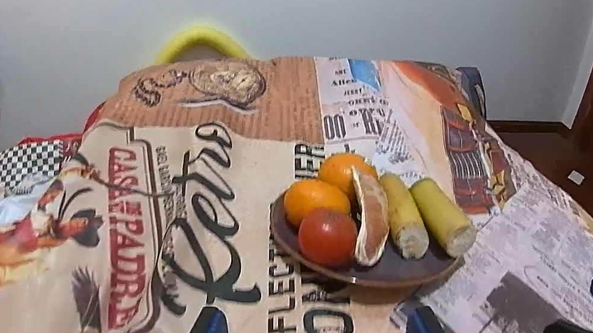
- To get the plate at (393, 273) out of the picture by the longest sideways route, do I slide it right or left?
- left
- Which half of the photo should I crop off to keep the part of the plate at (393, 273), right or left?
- left
